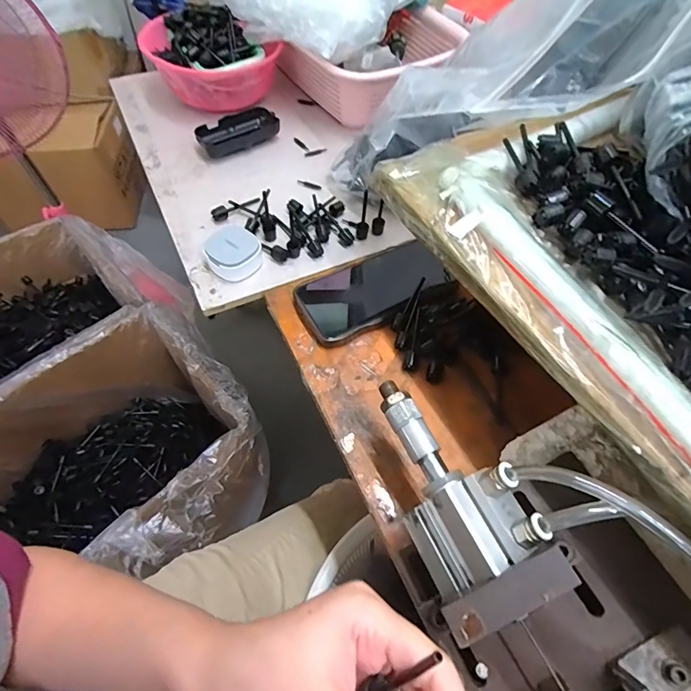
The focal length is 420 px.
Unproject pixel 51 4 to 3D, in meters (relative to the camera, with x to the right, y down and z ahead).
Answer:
(-0.818, -0.947, 1.153)

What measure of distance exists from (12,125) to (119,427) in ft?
1.933

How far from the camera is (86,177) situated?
127.1 cm

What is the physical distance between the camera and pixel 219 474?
596 millimetres

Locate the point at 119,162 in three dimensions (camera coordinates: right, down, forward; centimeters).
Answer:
(-71.6, -58.0, 131.6)

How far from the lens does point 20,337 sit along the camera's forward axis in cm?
82.5

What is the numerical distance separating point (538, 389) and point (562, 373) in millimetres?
135

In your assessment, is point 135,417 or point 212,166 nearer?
point 212,166

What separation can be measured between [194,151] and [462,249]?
42.9cm

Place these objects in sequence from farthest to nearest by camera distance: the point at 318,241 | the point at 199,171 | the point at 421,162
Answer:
the point at 199,171, the point at 318,241, the point at 421,162

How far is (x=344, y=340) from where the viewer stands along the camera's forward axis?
0.404 m

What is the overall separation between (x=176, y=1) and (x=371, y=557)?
0.893 meters

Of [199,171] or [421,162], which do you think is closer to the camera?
[421,162]

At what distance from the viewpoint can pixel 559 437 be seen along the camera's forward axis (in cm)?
31.2

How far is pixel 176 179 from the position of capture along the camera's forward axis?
52.5cm

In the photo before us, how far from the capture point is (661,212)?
0.273 meters

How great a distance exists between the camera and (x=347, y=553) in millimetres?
474

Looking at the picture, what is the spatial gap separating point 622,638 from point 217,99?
2.266 feet

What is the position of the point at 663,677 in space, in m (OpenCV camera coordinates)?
(0.180, 0.188, 0.235)

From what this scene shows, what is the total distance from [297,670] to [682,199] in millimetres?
341

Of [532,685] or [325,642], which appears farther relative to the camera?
[532,685]

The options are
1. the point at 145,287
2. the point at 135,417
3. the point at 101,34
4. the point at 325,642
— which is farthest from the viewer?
the point at 101,34

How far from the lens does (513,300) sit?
0.876 ft
